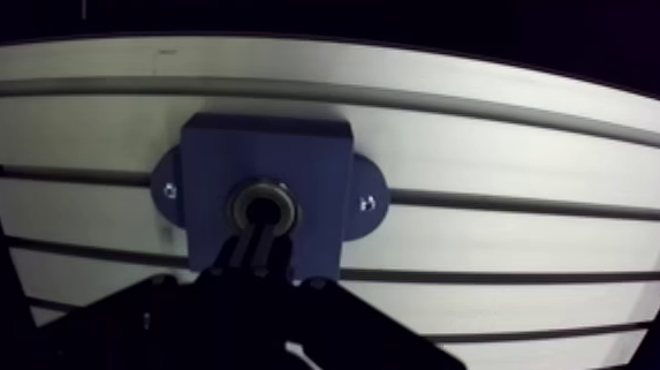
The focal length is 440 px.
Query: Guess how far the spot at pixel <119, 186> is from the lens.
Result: 219 mm, roughly.
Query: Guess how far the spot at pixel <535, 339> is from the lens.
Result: 274 mm, roughly.
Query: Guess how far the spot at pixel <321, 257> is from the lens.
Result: 207 mm, roughly.
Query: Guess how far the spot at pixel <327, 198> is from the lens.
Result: 196 mm, roughly.
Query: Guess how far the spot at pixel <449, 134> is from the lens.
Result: 211 mm, roughly.
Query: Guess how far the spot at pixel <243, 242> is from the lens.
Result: 158 mm, roughly.
